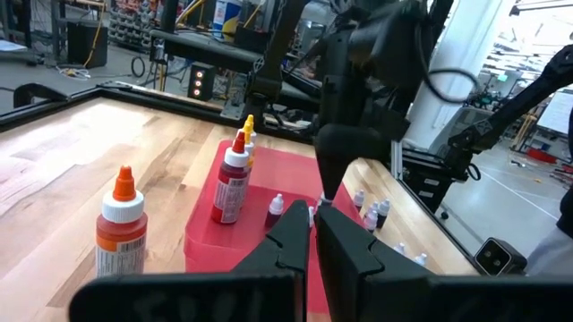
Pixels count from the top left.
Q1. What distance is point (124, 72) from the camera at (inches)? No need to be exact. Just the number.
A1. 157

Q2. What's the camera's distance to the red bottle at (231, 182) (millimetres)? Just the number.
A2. 355

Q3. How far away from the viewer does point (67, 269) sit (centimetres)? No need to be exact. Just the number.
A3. 26

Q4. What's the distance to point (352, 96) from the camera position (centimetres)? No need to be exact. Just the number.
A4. 32

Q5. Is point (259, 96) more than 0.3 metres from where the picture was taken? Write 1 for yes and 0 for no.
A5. 1

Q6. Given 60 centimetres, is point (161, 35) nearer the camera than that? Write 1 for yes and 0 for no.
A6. 0

